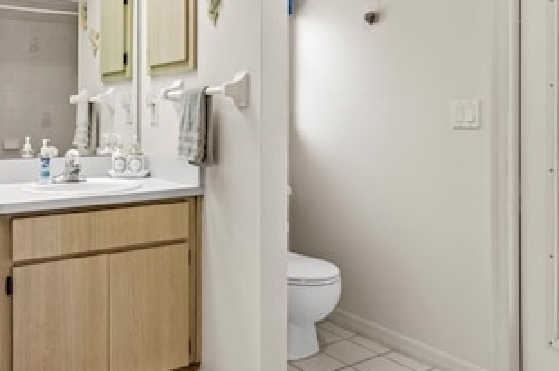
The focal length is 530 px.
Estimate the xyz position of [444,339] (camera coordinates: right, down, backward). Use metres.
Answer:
(0.69, 0.66, -2.55)

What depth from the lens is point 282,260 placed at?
6.46 feet

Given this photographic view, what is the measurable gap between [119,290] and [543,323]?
1634 mm

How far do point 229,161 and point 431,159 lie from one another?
38.7 inches

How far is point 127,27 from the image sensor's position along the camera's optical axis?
2.51 metres

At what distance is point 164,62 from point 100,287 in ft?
3.41

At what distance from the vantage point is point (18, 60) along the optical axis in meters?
2.21

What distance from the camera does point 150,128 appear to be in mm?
2524

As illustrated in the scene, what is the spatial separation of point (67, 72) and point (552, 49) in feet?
6.63

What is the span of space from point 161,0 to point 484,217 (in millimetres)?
1659

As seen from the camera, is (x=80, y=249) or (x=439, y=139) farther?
(x=439, y=139)

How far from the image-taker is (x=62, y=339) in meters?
1.84

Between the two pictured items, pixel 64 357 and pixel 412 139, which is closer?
pixel 64 357

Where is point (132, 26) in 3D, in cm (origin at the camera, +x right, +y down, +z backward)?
(-74, -80, -252)

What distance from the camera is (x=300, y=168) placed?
3.17m

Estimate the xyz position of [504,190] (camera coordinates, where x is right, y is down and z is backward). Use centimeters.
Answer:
(86, 1, -228)

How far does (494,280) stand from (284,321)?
2.93 ft

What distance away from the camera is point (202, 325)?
221 centimetres

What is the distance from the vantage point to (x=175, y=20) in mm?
2240

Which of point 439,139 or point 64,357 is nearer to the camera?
point 64,357

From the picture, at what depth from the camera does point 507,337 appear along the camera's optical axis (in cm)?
233
